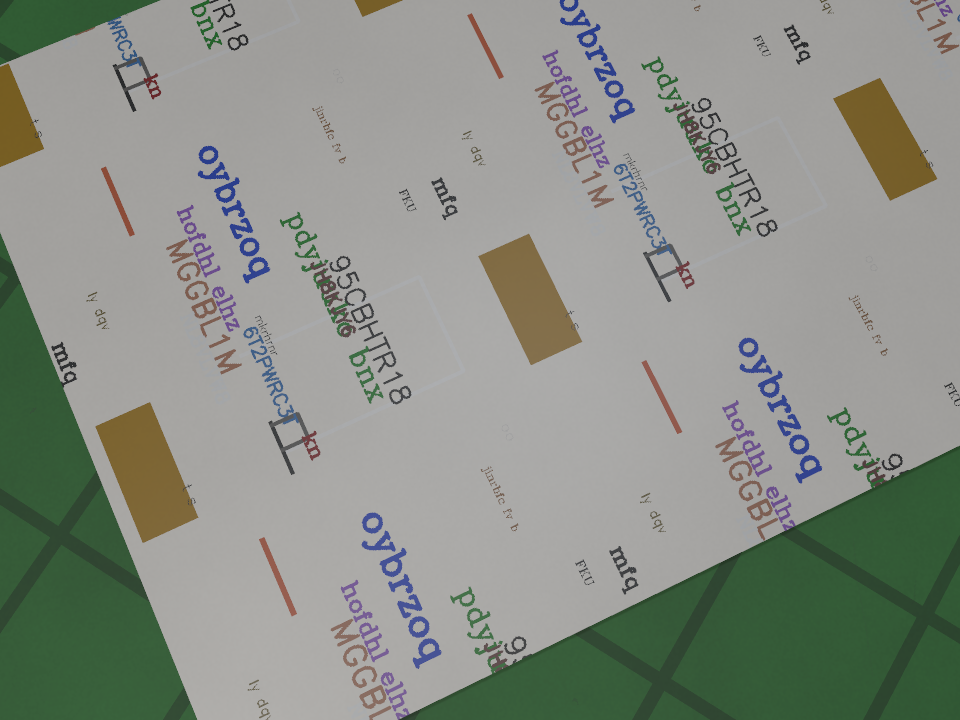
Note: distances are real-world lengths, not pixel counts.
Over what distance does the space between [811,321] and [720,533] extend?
0.049 meters

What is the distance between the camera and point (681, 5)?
24.2 cm

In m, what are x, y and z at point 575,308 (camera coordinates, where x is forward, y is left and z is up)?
(0.228, -0.020, 0.011)

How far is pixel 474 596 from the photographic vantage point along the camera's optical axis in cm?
21.7

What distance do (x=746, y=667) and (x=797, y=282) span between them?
0.081 meters

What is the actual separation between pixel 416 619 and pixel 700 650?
0.060 metres

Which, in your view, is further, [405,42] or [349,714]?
[405,42]

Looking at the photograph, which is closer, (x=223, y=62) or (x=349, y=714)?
(x=349, y=714)

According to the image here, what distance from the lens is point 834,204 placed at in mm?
234

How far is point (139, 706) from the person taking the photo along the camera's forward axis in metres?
0.222

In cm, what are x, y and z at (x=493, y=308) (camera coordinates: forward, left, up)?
(22.8, -0.3, 1.1)

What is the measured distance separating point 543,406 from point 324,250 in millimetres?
57

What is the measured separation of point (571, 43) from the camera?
24.0 cm

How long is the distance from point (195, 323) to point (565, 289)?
7.7 centimetres

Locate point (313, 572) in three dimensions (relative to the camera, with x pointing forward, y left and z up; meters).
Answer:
(0.217, 0.033, -0.042)

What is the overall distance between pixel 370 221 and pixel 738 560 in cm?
10.6

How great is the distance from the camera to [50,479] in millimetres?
230

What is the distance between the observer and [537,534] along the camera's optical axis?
219mm

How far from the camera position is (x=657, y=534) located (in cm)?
22.0

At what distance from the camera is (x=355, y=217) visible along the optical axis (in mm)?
231
